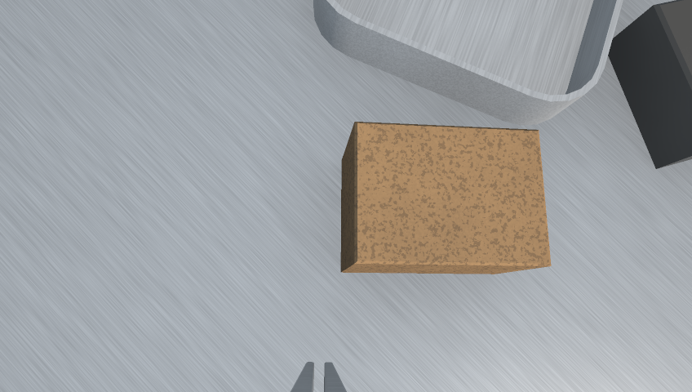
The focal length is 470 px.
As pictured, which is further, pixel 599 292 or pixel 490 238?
pixel 599 292

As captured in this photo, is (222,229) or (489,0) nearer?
(222,229)

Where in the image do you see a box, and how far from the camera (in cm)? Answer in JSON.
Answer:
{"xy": [442, 200], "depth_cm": 14.8}

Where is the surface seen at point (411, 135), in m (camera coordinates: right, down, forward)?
(0.021, -0.020, 0.151)

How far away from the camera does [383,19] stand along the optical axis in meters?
0.21

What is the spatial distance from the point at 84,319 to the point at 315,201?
94 mm

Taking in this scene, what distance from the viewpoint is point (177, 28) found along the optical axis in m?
0.20

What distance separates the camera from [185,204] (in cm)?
18.3

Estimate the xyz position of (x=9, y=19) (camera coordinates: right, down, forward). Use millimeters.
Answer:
(-137, -72, 191)

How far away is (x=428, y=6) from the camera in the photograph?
211 mm

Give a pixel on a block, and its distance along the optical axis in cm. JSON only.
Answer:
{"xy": [658, 78], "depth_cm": 19.4}

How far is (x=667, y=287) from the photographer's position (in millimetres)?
197

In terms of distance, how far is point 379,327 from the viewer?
0.592ft

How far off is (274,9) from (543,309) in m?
0.17

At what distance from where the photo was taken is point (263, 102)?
7.69 inches

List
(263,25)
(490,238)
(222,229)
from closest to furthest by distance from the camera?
(490,238) → (222,229) → (263,25)

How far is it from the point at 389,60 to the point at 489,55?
4.8 cm

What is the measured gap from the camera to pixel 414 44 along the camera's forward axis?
0.18m

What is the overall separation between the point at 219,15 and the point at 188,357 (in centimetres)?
13.9
